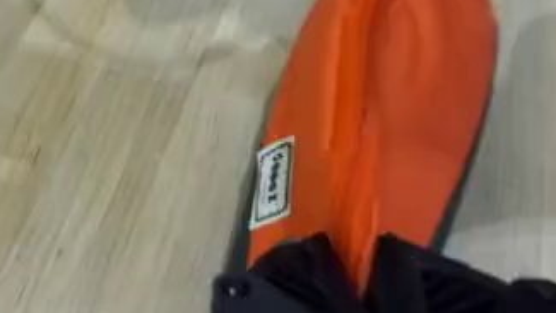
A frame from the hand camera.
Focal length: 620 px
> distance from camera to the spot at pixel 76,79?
Around 304 mm.
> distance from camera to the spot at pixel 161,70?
Around 317 mm.
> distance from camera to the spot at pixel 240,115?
Around 313 mm.
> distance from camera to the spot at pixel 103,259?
Around 258 mm.
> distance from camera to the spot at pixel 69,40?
Around 316 mm.
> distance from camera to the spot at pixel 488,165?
Around 329 mm.
